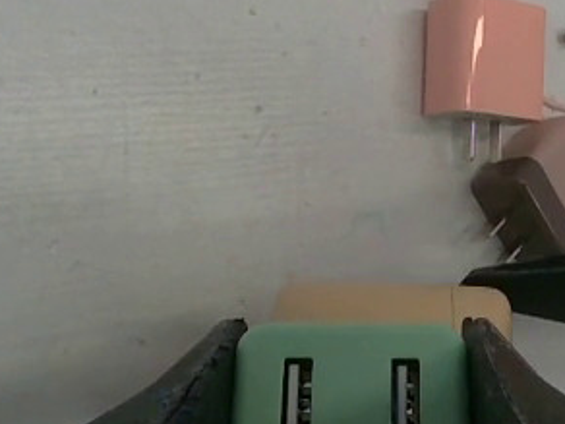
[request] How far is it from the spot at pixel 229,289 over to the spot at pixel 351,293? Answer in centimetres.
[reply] About 6.7 cm apart.
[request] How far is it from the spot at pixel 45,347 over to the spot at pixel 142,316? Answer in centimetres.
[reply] About 2.6 cm apart.
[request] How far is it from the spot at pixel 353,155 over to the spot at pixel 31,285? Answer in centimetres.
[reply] About 10.8 cm apart.
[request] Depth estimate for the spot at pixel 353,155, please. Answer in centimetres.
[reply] 25.7 cm, roughly.
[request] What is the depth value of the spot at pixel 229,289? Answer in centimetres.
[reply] That's 23.4 cm.
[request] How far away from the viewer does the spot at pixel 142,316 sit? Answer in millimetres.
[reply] 222 mm, roughly.
